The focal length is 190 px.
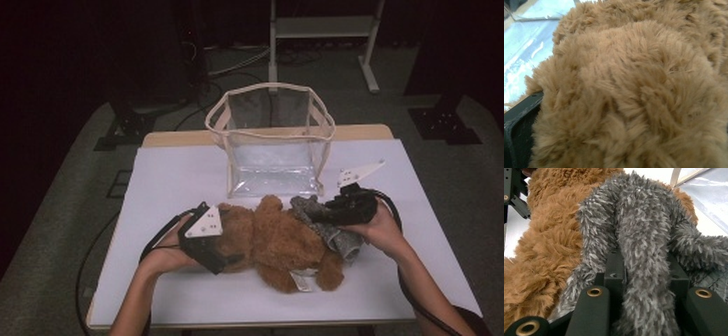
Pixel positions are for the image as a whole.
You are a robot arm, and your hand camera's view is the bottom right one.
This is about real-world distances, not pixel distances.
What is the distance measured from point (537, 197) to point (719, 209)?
23.0 cm

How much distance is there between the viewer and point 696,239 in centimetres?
9.1

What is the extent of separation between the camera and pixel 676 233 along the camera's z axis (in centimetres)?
9.7

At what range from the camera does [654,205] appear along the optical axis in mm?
89

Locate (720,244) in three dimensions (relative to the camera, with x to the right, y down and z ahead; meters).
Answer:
(0.051, -0.003, 0.088)

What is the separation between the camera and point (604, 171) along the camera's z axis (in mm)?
191

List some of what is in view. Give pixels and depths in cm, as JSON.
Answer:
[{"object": "grey plush", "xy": [644, 245], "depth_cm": 7.9}]

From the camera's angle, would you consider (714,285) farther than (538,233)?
No

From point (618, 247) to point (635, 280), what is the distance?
2.9 cm

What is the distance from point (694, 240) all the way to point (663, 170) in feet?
0.95

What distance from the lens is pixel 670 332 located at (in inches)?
2.43

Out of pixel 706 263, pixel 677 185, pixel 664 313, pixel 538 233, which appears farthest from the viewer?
pixel 677 185

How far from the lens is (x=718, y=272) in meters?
0.09

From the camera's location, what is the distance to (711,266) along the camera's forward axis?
3.54 inches

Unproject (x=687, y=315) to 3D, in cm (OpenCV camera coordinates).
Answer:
(2.6, 2.3, 6.6)

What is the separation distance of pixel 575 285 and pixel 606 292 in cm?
2.8

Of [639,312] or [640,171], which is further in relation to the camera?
[640,171]

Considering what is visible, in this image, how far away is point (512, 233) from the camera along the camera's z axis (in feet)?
1.14
